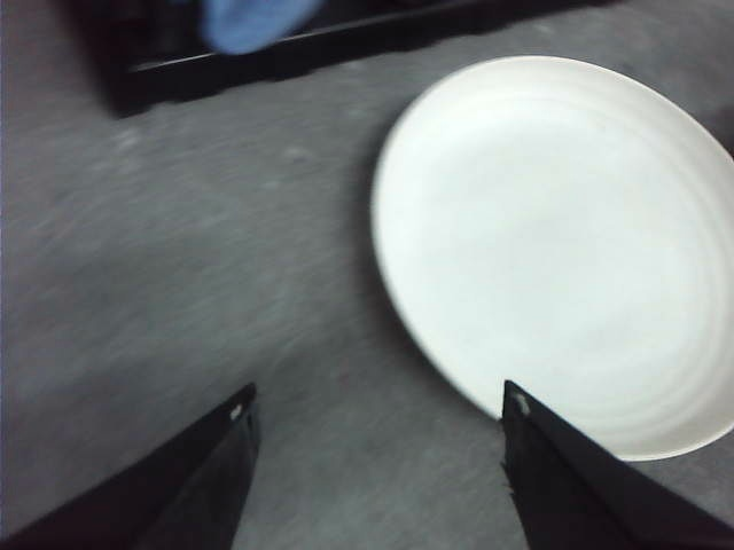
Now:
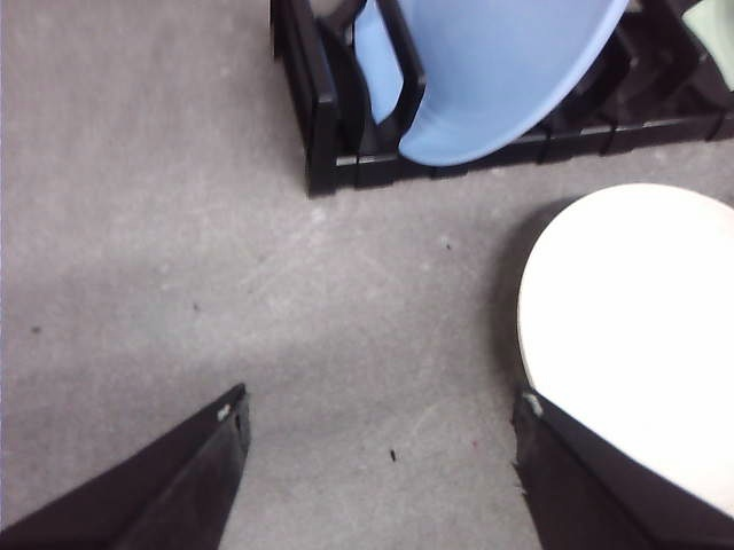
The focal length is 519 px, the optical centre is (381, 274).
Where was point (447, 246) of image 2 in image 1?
[297, 159]
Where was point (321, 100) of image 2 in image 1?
out of view
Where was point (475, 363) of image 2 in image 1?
[338, 288]
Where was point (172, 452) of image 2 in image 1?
on the gripper
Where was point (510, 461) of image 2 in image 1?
[385, 390]
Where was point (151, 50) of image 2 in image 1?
out of view
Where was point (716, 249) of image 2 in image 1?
[606, 124]
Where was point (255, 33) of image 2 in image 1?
out of view
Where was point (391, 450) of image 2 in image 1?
hidden
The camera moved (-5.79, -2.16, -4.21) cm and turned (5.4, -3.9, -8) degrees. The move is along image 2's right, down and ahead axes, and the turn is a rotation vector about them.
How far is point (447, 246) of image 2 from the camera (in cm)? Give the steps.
Same point in image 1: (297, 159)
Lens distortion: small
With the camera's turn undone = (297, 159) rotated by (-5.4, 3.9, 8) degrees = (347, 202)
Parallax in x = 347 - 447 = -100 px
Pixels from centre = 347 - 381 = -34 px
Depth = (focal length * move right - pixels from centre * move ahead) / parallax = (519 * (-5.79) - (-34) * (-4.21)) / (-100) = (-3005.01 - 143.14) / (-100) = -3148.15 / (-100) = 31.5 cm
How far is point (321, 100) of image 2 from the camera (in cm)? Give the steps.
Same point in image 1: out of view, so can't triangulate
Depth ~ 24.7 cm
